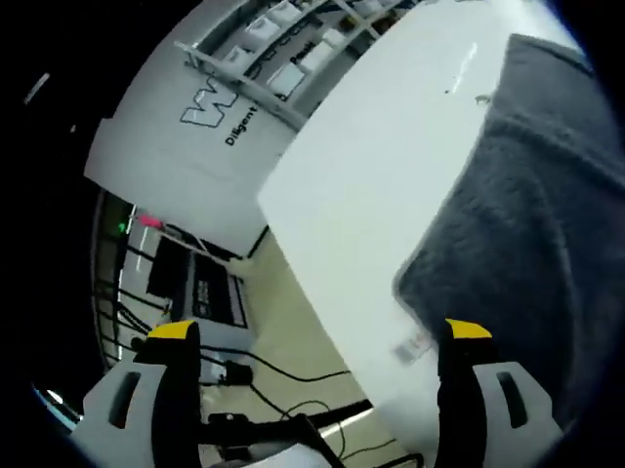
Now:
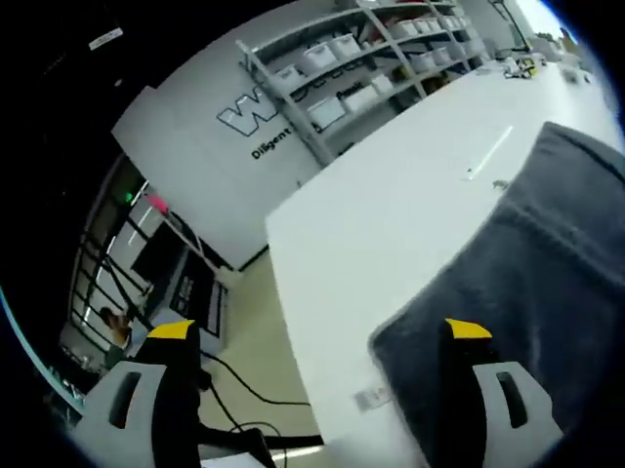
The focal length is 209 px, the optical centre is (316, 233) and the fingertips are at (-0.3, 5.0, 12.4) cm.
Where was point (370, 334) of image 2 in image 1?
[393, 280]
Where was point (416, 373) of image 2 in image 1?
[451, 310]
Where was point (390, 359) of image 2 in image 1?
[420, 301]
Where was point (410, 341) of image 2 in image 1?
[436, 276]
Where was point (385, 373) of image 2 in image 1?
[418, 318]
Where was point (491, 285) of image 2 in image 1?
[503, 201]
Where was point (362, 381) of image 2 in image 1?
[398, 333]
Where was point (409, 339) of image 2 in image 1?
[435, 274]
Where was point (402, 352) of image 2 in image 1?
[431, 290]
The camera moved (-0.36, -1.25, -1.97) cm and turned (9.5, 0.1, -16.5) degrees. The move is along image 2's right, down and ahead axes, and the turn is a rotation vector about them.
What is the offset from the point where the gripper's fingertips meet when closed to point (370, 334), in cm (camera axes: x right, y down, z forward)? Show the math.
Same point in image 1: (393, 280)
Lens distortion: too large to triangulate
Depth by eye ~ 24.7 cm
Right of the camera ~ 7.2 cm
Down from the camera ~ 13.5 cm
Offset = (right, down, depth) - fingertips = (7.2, 13.5, 24.7) - (-0.3, 5.0, 12.4) = (7.5, 8.5, 12.3) cm
Between the fingers? no
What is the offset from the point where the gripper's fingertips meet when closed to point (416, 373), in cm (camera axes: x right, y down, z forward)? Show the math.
Same point in image 1: (451, 310)
Lens distortion: too large to triangulate
Depth by eye ~ 17.1 cm
Right of the camera ~ 11.1 cm
Down from the camera ~ 15.5 cm
Offset = (right, down, depth) - fingertips = (11.1, 15.5, 17.1) - (-0.3, 5.0, 12.4) = (11.4, 10.5, 4.7) cm
Between the fingers? no
